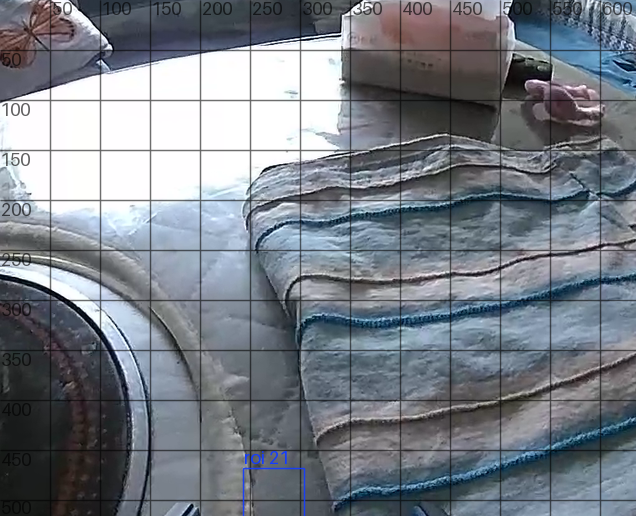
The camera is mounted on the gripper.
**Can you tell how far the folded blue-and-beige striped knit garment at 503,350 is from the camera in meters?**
0.206

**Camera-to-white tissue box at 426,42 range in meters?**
0.436

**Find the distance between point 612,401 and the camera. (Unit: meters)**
0.185

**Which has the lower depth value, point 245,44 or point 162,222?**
point 162,222

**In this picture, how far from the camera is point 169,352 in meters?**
0.235

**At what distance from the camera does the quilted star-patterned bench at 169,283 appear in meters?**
0.265

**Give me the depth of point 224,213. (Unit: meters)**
0.312

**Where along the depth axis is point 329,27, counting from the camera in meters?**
1.815

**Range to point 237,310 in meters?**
0.251

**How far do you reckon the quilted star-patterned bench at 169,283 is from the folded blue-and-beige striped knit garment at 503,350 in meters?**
0.143

